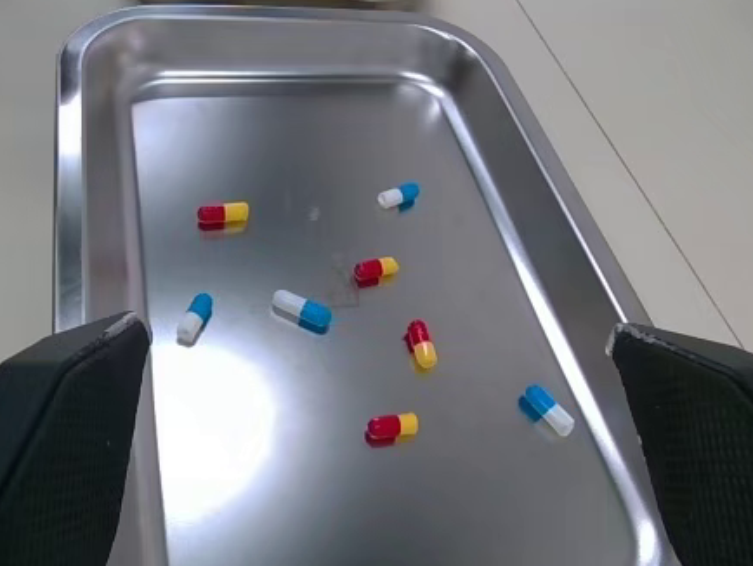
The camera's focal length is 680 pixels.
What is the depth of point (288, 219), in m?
0.284
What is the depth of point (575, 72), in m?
0.387
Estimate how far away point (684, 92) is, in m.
0.394
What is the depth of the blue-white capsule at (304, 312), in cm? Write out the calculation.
True span ≈ 2.4 cm
Endpoints: (273, 300), (331, 324)
Apparent span = √((331 − 273)² + (324 − 300)²) = 63 px
Depth = focal length × true span ÷ apparent span = 680 × 2.4 ÷ 63 = 25.9 cm
